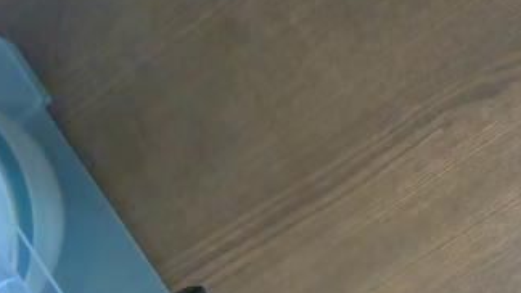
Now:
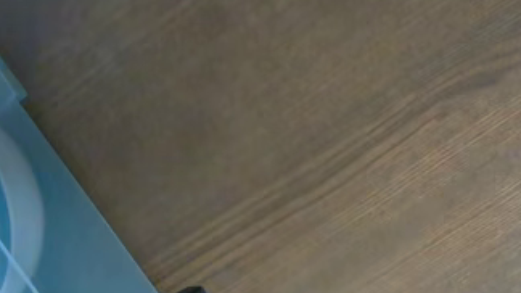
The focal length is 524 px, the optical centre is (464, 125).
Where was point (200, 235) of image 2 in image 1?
[212, 240]
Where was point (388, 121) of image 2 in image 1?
[395, 130]
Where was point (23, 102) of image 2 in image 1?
[48, 108]
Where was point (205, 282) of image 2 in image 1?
[216, 286]
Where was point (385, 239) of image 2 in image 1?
[391, 244]
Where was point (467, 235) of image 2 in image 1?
[471, 241]
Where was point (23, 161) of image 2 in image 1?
[47, 166]
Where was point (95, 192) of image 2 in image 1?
[113, 197]
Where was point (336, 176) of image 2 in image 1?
[345, 183]
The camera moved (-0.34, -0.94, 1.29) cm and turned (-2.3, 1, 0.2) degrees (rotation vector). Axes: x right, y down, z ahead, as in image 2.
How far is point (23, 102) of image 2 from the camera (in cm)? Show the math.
Same point in image 1: (48, 108)
Lens distortion: too large to triangulate
Depth ≈ 39.8 cm
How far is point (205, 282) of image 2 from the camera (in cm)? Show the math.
Same point in image 1: (216, 286)
Lens distortion: small
With the camera's turn undone = (216, 286) rotated by (2.3, -1, -0.2) degrees = (208, 265)
Disparity in y = 265 − 282 = -17 px
Pixels from centre = 265 − 125 = 140 px
Depth = (focal length × move down − pixels from centre × move ahead) / disparity = (524 × (-0.94) − 140 × 1.29) / (-17) = (-492.56 − 180.6) / (-17) = -673.16 / (-17) = 39.6 cm
